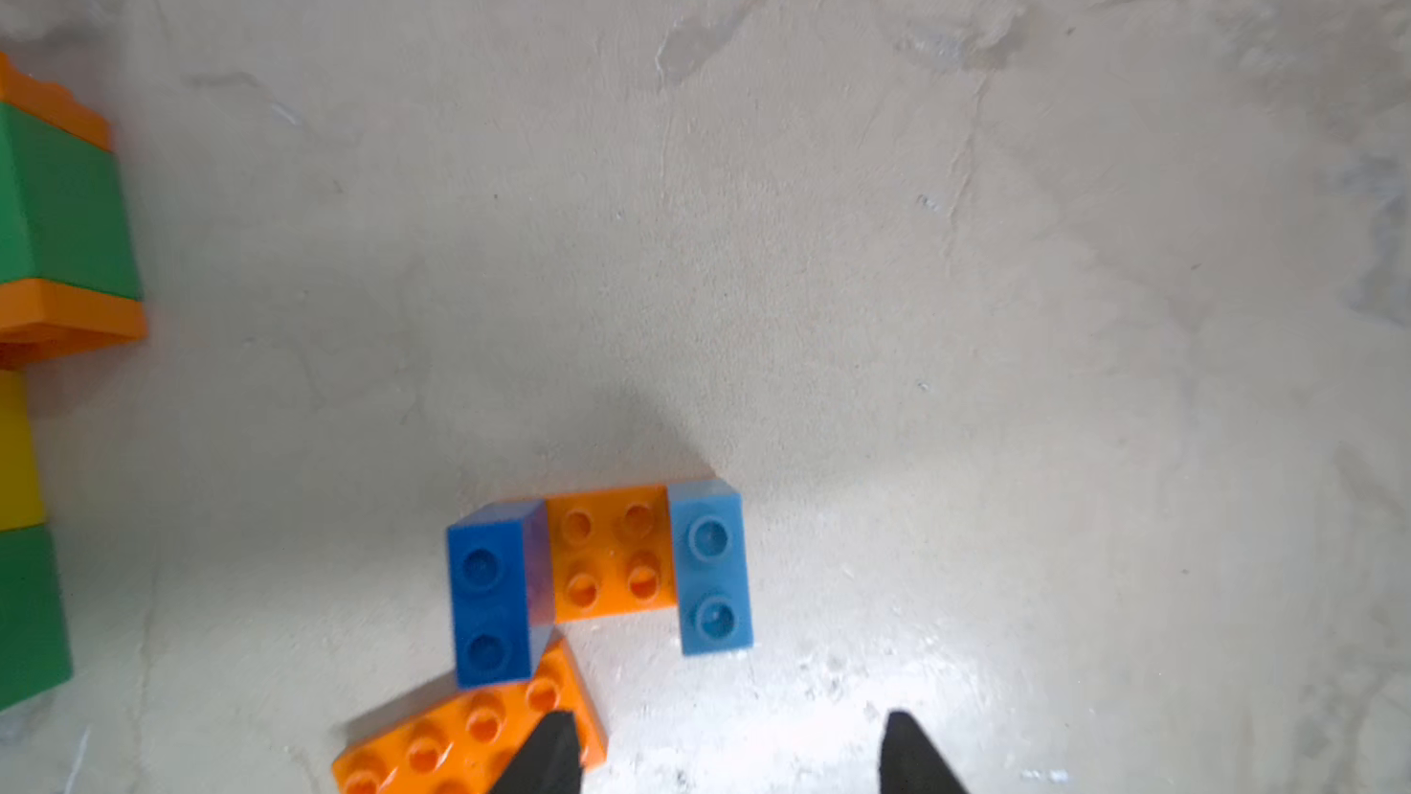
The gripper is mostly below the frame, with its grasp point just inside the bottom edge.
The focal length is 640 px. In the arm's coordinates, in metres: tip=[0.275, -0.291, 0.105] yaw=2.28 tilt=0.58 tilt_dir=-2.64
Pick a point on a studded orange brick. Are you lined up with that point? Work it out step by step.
Studded orange brick: at (414, 778)
Spot straight below the gripper: (709, 663)
Gap right in the picture ≈ -0.072 m
Gap up in the picture ≈ -0.037 m
Picture right, in the arm's axes = (cos(yaw), sin(yaw)) = (cos(2.28), sin(2.28)) = (-0.651, 0.759)
Picture up, in the arm's axes = (-sin(yaw), cos(yaw)) = (-0.759, -0.651)
Move = gap right × picture right + gap up × picture up = -0.072 × (-0.651, 0.759) + (-0.037) × (-0.759, -0.651) = (0.075, -0.031) m
Target = tip + move = (0.275, -0.291) + (0.075, -0.031) = (0.350, -0.322) m
Length of the move = √(0.075² + (-0.031)²) = 0.081 m
Lined up (within 0.02 m)? 0.081 ≥ 0.02, so no
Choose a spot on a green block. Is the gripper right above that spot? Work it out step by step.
Green block: at (31, 195)
Spot straight below the gripper: (709, 663)
Gap right in the picture ≈ -0.151 m
Gap up in the picture ≈ 0.096 m
Picture right, in the arm's axes = (cos(yaw), sin(yaw)) = (cos(2.28), sin(2.28)) = (-0.651, 0.759)
Picture up, in the arm's axes = (-sin(yaw), cos(yaw)) = (-0.759, -0.651)
Move = gap right × picture right + gap up × picture up = -0.151 × (-0.651, 0.759) + 0.096 × (-0.759, -0.651) = (0.025, -0.177) m
Target = tip + move = (0.275, -0.291) + (0.025, -0.177) = (0.300, -0.468) m
Length of the move = √(0.025² + (-0.177)²) = 0.179 m
Lined up (within 0.02 m)? 0.179 ≥ 0.02, so no
